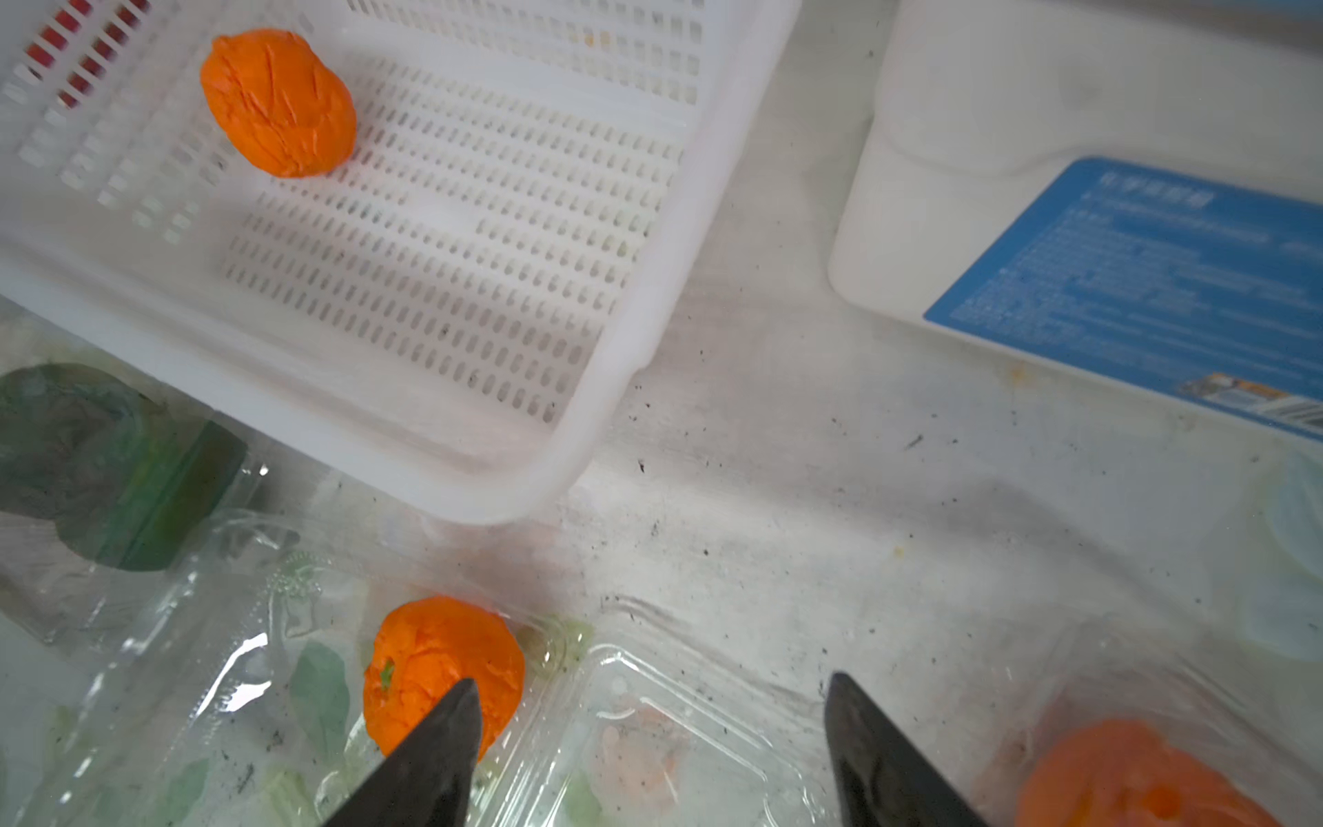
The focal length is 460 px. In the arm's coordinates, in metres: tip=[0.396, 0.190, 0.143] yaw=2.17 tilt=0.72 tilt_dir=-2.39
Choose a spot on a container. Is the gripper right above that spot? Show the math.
Container: pixel (641, 736)
Spot straight below the gripper: (686, 615)
Gap right in the image: about -0.022 m
Gap up in the image: about -0.049 m
Image right, in the arm's axes = (cos(yaw), sin(yaw)) = (cos(2.17), sin(2.17)) = (-0.564, 0.826)
Image up, in the arm's axes = (-sin(yaw), cos(yaw)) = (-0.826, -0.564)
Move = gap right * image right + gap up * image up = -0.022 * (-0.564, 0.826) + (-0.049) * (-0.826, -0.564) = (0.053, 0.009) m
Target = tip + move = (0.396, 0.190) + (0.053, 0.009) = (0.449, 0.199) m
Length of the move = sqrt(0.053^2 + 0.009^2) = 0.054 m
Lined up (within 0.02 m)? 0.054 >= 0.02, so no
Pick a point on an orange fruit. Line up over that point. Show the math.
Orange fruit: pixel (1113, 777)
Spot straight below the gripper: (686, 615)
Gap right in the image: about 0.142 m
Gap up in the image: about -0.037 m
Image right, in the arm's axes = (cos(yaw), sin(yaw)) = (cos(2.17), sin(2.17)) = (-0.564, 0.826)
Image up, in the arm's axes = (-sin(yaw), cos(yaw)) = (-0.826, -0.564)
Move = gap right * image right + gap up * image up = 0.142 * (-0.564, 0.826) + (-0.037) * (-0.826, -0.564) = (-0.050, 0.138) m
Target = tip + move = (0.396, 0.190) + (-0.050, 0.138) = (0.346, 0.328) m
Length of the move = sqrt((-0.050)^2 + 0.138^2) = 0.147 m
Already lined up (within 0.02 m)? 0.147 >= 0.02, so no
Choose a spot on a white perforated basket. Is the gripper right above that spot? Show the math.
White perforated basket: pixel (420, 308)
Spot straight below the gripper: (686, 615)
Gap right in the image: about -0.156 m
Gap up in the image: about 0.158 m
Image right, in the arm's axes = (cos(yaw), sin(yaw)) = (cos(2.17), sin(2.17)) = (-0.564, 0.826)
Image up, in the arm's axes = (-sin(yaw), cos(yaw)) = (-0.826, -0.564)
Move = gap right * image right + gap up * image up = -0.156 * (-0.564, 0.826) + 0.158 * (-0.826, -0.564) = (-0.043, -0.218) m
Target = tip + move = (0.396, 0.190) + (-0.043, -0.218) = (0.353, -0.028) m
Length of the move = sqrt((-0.043)^2 + (-0.218)^2) = 0.222 m
Lined up (within 0.02 m)? 0.222 >= 0.02, so no
